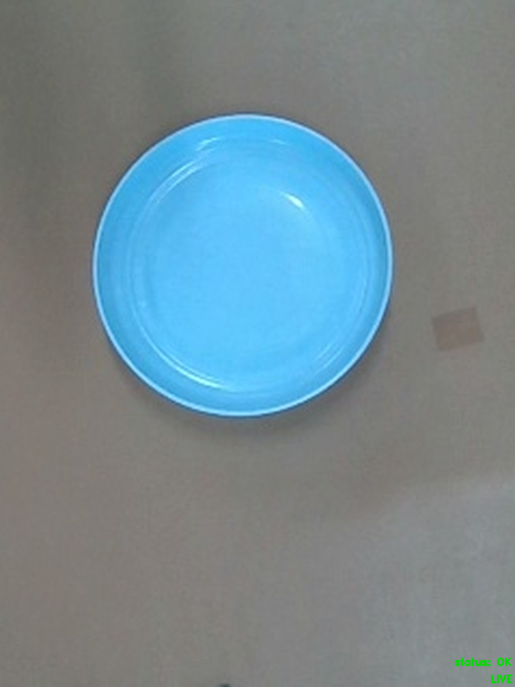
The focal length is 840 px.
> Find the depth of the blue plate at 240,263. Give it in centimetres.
57.0
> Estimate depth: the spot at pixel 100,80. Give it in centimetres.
59.5
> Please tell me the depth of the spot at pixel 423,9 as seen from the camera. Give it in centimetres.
57.3
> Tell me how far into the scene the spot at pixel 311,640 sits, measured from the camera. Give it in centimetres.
55.5
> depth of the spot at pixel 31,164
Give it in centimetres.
59.7
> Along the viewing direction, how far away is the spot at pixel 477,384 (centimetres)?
55.4
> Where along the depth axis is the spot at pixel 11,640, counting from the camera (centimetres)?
57.7
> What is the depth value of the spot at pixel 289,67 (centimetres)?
58.1
